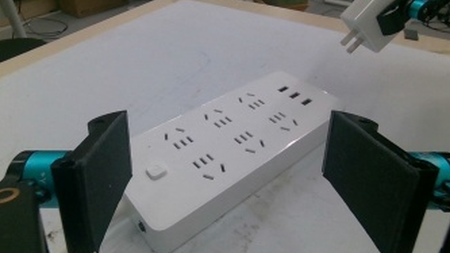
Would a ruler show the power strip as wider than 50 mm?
Yes
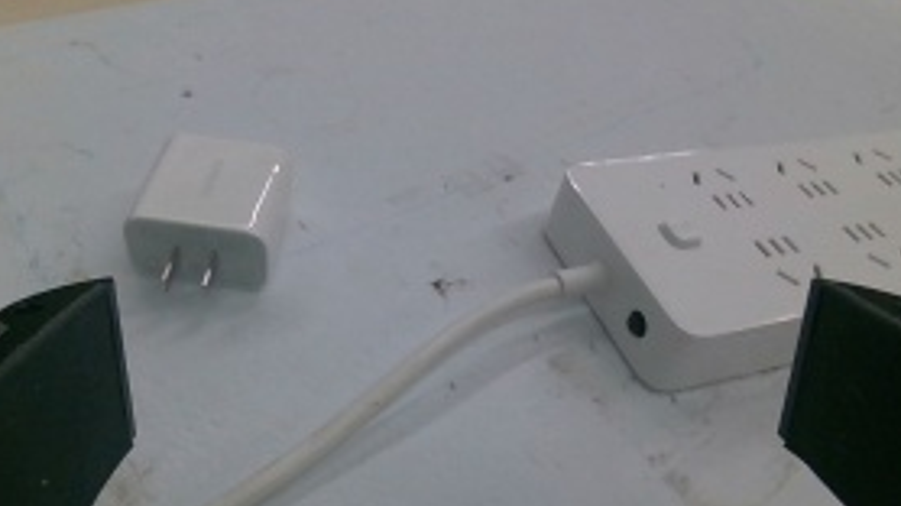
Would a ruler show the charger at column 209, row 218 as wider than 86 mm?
No
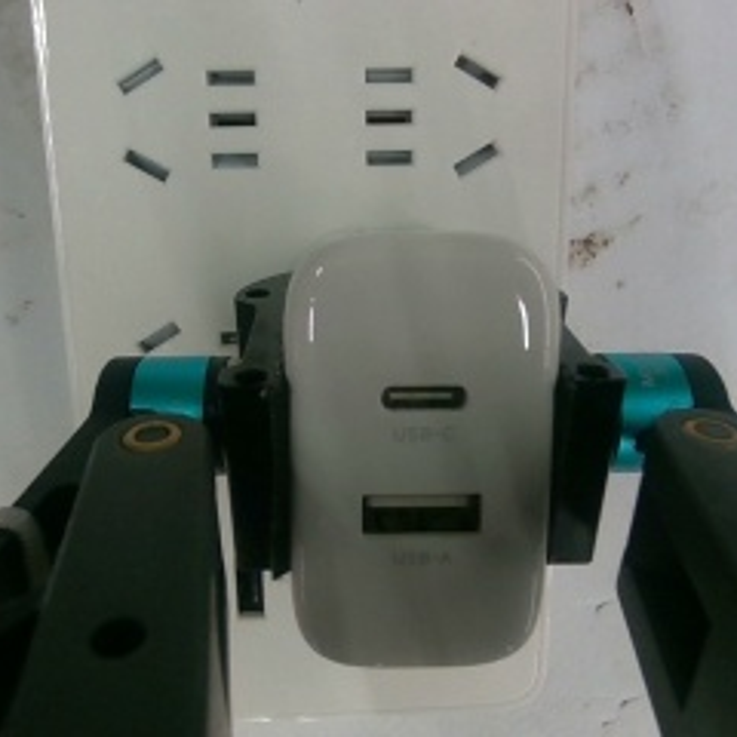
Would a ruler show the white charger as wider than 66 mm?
No
